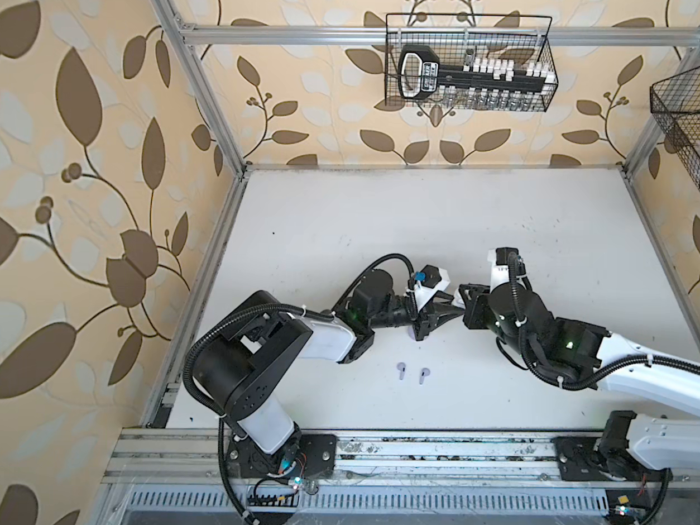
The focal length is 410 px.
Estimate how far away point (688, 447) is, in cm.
54.7
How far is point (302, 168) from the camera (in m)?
1.228
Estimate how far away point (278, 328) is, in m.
0.529
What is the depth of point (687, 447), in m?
0.548
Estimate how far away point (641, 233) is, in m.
1.085
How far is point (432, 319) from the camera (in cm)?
74.9
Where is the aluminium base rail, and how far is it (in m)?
(452, 474), 0.746 m
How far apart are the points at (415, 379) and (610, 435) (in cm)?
36.3
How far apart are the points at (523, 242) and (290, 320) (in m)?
0.702
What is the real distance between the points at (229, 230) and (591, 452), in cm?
97.4
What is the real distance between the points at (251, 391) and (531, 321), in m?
0.359
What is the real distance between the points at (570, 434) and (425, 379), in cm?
29.1
